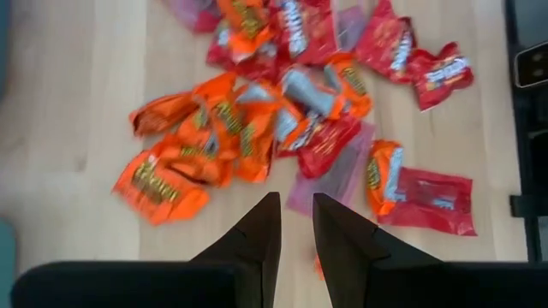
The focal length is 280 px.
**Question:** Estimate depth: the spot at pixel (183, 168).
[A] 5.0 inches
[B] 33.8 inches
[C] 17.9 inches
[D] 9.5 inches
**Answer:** [D]

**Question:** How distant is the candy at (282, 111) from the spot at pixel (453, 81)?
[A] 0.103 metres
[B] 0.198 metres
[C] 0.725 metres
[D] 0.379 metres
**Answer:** [B]

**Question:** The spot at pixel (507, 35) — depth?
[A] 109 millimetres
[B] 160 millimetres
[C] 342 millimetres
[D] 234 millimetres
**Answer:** [C]

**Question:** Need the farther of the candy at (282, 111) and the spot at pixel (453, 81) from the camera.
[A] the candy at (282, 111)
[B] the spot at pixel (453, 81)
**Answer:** [B]

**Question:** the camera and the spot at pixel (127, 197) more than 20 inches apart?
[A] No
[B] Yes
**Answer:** [A]

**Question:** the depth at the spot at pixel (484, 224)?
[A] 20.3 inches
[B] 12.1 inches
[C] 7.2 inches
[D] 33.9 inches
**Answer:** [B]

